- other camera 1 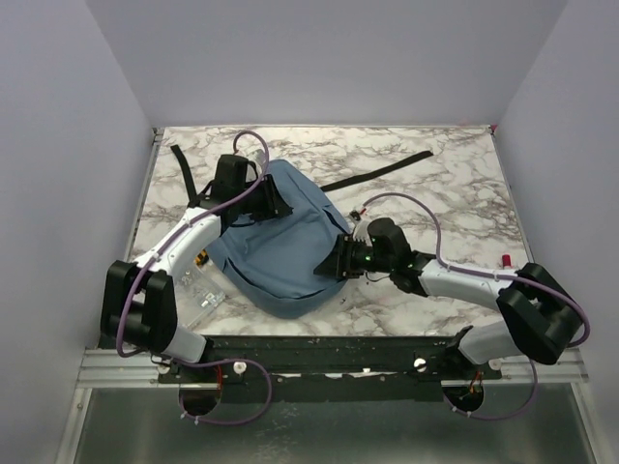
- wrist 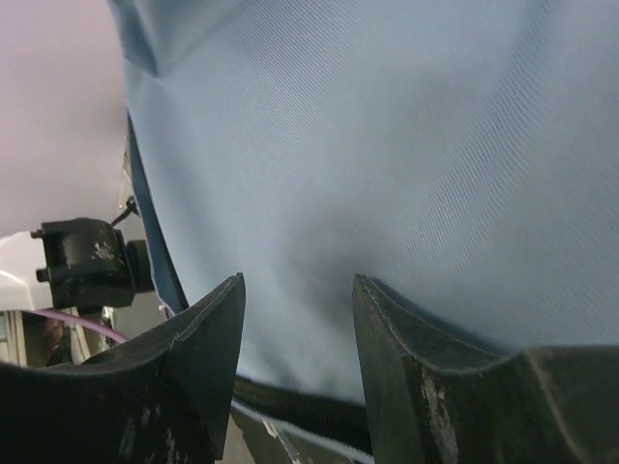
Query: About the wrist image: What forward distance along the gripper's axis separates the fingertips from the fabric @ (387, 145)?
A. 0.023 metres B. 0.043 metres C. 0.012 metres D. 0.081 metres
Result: A.
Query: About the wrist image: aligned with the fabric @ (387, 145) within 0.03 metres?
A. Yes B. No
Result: B.
